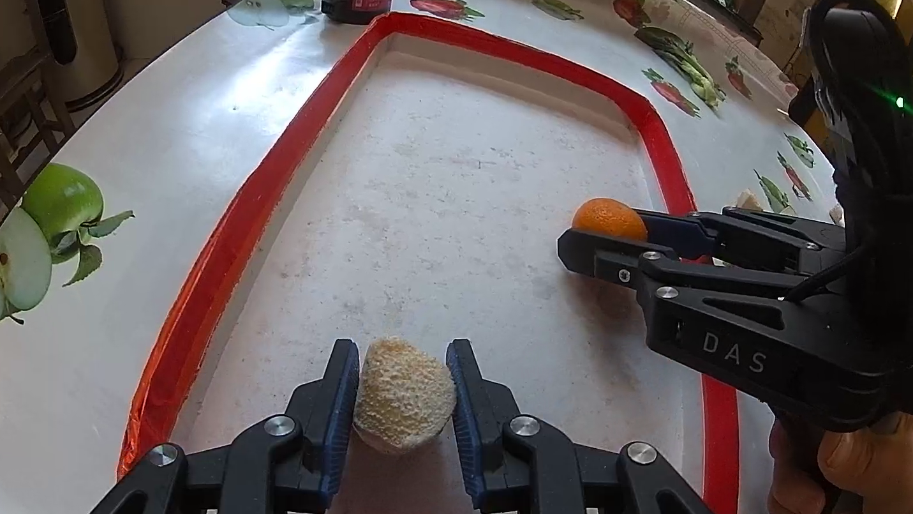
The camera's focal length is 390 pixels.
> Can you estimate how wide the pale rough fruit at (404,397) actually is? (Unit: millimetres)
26 millimetres
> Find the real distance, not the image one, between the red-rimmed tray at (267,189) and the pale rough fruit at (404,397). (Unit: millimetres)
92 millimetres
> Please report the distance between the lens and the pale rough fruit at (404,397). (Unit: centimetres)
9.5 centimetres
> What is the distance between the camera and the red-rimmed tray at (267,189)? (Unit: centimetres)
14.2 centimetres
